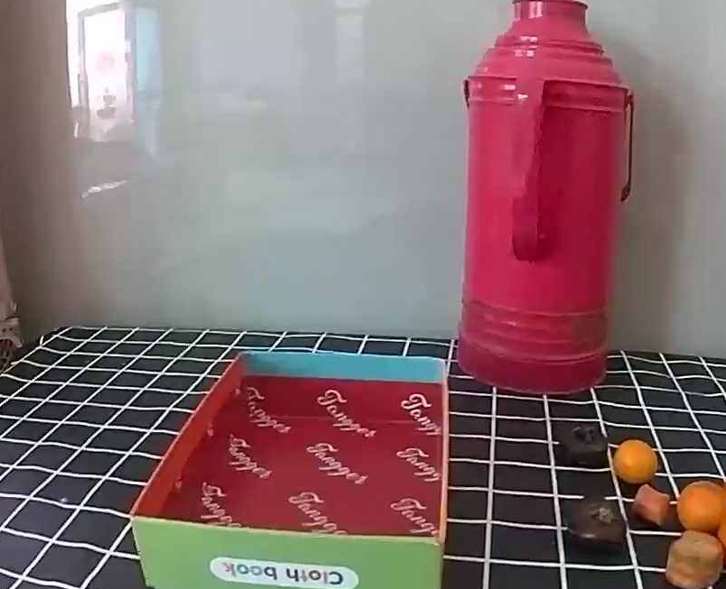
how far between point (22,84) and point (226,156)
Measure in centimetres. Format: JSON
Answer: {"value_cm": 30.2}
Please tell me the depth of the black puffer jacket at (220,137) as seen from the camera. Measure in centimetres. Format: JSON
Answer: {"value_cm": null}
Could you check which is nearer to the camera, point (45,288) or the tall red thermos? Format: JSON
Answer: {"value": "tall red thermos"}
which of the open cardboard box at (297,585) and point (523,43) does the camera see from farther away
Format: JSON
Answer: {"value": "point (523,43)"}
